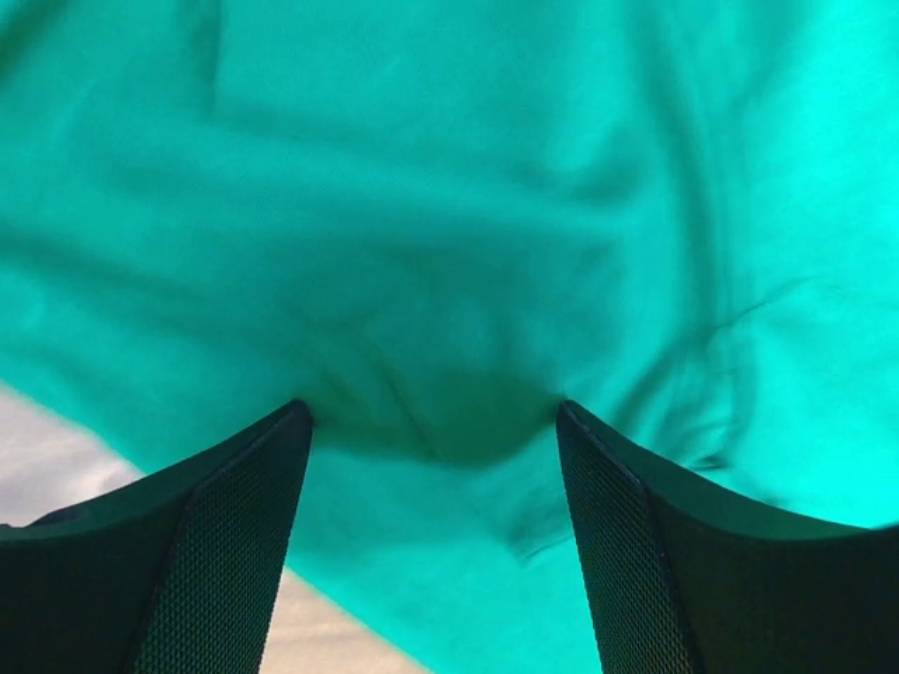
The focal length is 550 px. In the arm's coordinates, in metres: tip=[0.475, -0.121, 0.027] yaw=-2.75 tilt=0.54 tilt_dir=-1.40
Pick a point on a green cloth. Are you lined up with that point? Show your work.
Green cloth: at (431, 221)
Going straight down, the gripper lands at: (428, 409)
Offset right in the picture ≈ 0.003 m
Offset up in the picture ≈ 0.051 m
Picture right, in the arm's axes = (cos(yaw), sin(yaw)) = (cos(-2.75), sin(-2.75)) = (-0.924, -0.382)
Picture up, in the arm's axes = (-sin(yaw), cos(yaw)) = (0.382, -0.924)
Move = offset right × picture right + offset up × picture up = 0.003 × (-0.924, -0.382) + 0.051 × (0.382, -0.924) = (0.017, -0.048) m
Goal = tip + move = (0.475, -0.121) + (0.017, -0.048) = (0.492, -0.169) m
Distance to move = √(0.017² + (-0.048)²) = 0.051 m
Lined up (within 0.02 m)? 0.051 ≥ 0.02, so no
